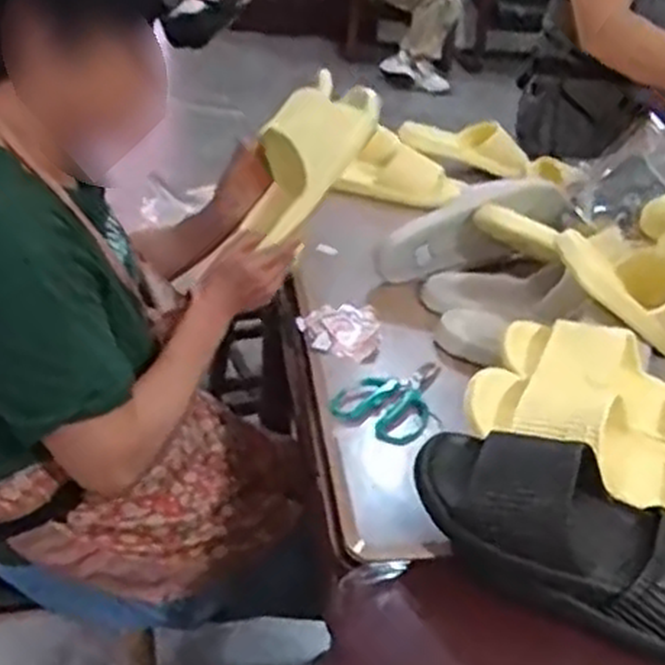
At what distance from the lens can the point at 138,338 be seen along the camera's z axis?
3.134 ft

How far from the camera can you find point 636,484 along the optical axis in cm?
71.7

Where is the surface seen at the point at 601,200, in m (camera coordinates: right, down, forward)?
(0.329, -0.161, 1.012)

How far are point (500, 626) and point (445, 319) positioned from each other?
1.392 ft

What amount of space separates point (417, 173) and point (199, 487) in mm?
621

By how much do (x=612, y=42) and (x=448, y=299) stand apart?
2.324 ft

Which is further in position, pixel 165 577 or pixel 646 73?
pixel 646 73

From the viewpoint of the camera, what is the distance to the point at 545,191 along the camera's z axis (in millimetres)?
1105

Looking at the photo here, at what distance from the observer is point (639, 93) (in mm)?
1554

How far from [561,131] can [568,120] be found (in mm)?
24

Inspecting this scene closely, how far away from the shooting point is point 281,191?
100.2 cm

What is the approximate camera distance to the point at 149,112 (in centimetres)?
99.9

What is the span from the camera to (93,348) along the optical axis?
3.020ft

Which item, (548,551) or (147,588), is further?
(147,588)

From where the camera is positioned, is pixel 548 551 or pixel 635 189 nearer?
pixel 548 551

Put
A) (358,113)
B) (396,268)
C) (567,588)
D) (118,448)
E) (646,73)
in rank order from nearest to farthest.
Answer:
(567,588) < (118,448) < (358,113) < (396,268) < (646,73)

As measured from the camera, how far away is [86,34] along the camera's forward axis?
0.84 metres

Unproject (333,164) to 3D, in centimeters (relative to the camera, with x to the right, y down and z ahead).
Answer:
(0.3, -18.9, 96.5)

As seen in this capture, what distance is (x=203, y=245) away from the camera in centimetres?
115.1

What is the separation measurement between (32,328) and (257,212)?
11.60 inches

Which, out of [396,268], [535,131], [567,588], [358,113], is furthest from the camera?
[535,131]

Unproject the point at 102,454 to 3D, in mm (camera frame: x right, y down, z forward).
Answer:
(-222, 118, 814)

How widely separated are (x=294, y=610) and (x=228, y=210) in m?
0.60
